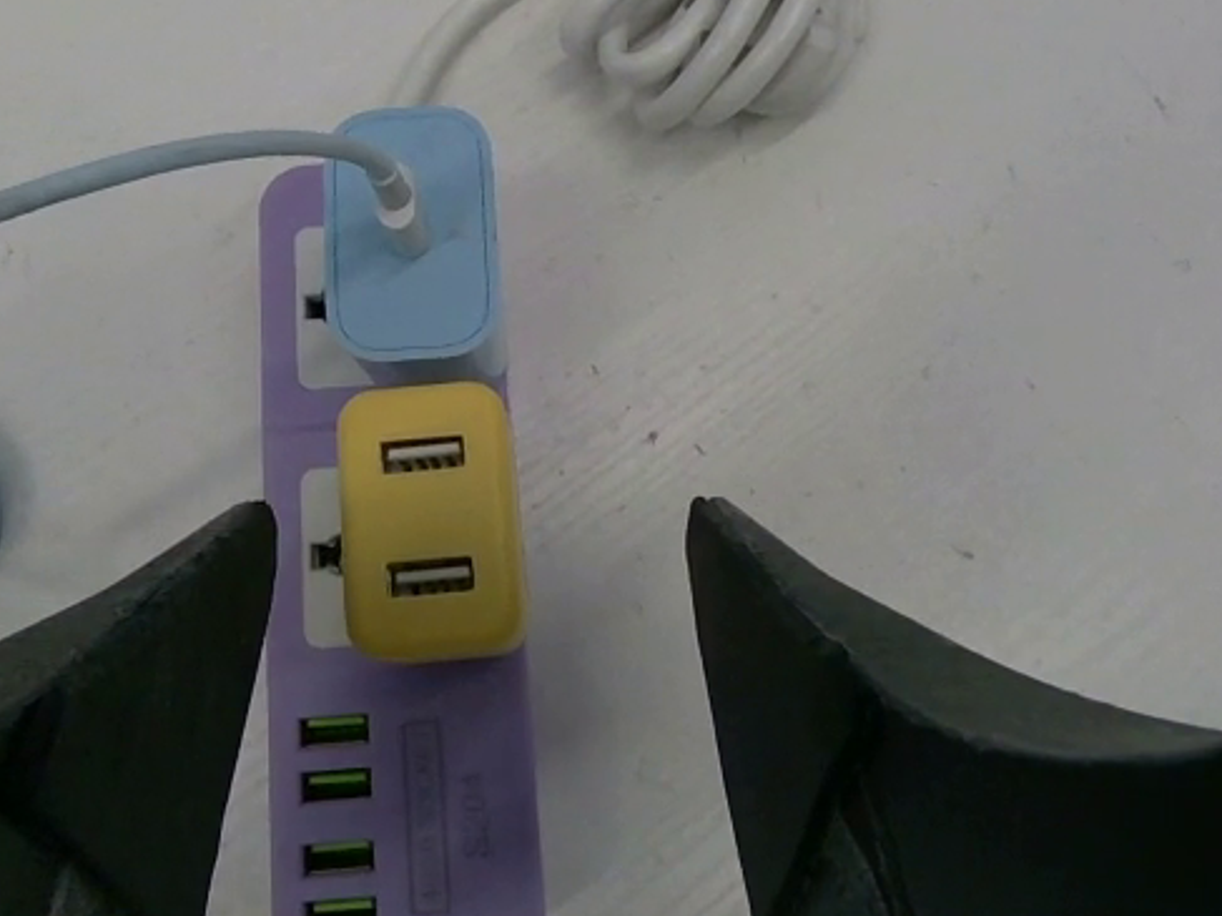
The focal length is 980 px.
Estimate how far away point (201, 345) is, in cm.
22.4
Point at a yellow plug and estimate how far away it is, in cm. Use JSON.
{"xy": [435, 585], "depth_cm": 14.0}
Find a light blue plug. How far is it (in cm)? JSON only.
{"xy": [417, 319], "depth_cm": 15.2}
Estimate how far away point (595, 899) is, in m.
0.199
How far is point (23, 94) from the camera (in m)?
0.238
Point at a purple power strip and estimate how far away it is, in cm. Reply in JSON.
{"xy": [447, 816], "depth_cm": 17.4}
